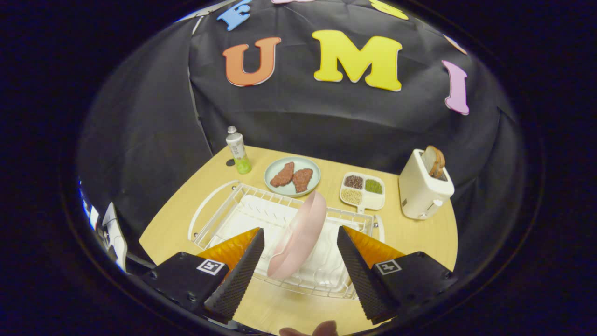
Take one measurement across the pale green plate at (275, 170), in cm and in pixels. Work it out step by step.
Real size ~ 21.0 cm
Opposite edges: (264, 176), (321, 176)
Size in pixels = 321 - 264 = 57 px
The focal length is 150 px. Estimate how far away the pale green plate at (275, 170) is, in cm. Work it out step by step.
Distance from the camera = focal length * real size / size in pixels = 150 * 21.0 / 57 = 55.3 cm
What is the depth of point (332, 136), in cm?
61.7
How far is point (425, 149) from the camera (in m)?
0.499
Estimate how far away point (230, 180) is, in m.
0.535
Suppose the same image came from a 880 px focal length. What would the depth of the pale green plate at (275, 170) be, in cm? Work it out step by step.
Distance from the camera = focal length * real size / size in pixels = 880 * 21.0 / 57 = 324.2 cm
